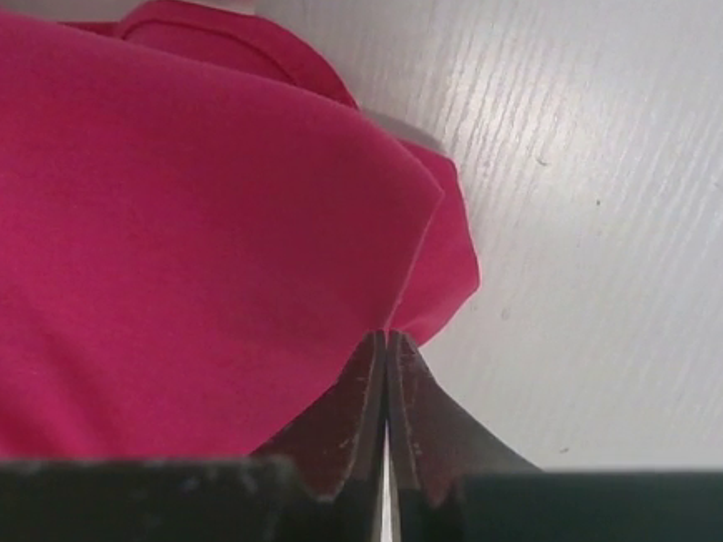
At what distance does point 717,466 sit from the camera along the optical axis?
0.25 m

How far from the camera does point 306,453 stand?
8.0 centimetres

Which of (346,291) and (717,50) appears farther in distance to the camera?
(717,50)

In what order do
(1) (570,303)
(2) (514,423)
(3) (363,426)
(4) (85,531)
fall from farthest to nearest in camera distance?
(2) (514,423) → (1) (570,303) → (3) (363,426) → (4) (85,531)

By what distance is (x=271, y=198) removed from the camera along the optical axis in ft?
0.46

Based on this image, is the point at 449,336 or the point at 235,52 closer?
the point at 235,52

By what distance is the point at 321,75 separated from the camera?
18.2cm

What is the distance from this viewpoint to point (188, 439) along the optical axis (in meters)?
0.17

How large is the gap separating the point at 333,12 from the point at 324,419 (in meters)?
0.13

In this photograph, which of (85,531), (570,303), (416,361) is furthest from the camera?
(570,303)

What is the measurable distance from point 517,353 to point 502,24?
0.360 ft

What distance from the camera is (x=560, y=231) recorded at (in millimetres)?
208

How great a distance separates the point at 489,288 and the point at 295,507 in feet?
0.60

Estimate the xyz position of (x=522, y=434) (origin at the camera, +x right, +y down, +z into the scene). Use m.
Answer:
(0.061, 0.062, 0.241)

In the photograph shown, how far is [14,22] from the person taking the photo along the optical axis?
0.449 feet

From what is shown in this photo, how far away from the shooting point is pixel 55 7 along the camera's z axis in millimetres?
181

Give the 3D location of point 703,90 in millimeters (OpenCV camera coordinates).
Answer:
(103, -54, 190)

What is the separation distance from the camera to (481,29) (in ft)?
0.60

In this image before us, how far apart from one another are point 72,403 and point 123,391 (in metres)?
0.01

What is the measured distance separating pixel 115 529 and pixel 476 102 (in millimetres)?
177

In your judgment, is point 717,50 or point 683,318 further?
point 683,318

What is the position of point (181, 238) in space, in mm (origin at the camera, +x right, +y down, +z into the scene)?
(-39, -7, 144)

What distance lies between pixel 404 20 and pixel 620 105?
0.07 metres
